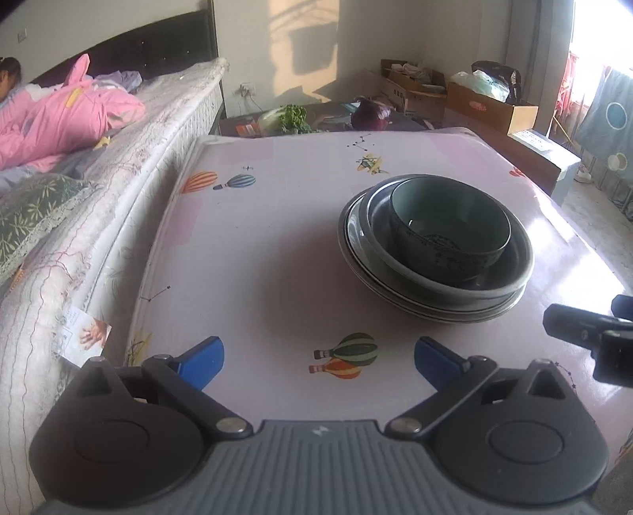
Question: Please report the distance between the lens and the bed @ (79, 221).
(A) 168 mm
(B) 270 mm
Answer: B

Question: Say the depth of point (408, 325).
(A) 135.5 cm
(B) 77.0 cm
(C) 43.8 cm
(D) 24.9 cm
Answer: D

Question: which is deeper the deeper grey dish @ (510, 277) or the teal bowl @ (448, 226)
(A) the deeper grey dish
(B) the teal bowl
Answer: B

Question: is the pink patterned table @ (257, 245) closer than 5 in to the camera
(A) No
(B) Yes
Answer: A

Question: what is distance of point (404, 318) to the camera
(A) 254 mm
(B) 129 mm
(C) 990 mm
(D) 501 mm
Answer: A

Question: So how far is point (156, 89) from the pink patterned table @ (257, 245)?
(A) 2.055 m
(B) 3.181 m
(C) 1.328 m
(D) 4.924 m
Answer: C

